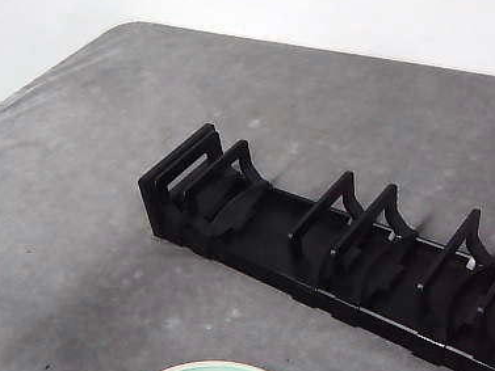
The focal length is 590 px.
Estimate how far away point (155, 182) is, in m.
0.619
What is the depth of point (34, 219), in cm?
74.0
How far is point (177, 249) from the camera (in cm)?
64.8
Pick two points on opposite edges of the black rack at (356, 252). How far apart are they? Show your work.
Real span ≈ 12.7 cm
Endpoints: (329, 311), (389, 184)
Span in pixels = √((389 − 329)² + (311 − 184)²) = 140 px
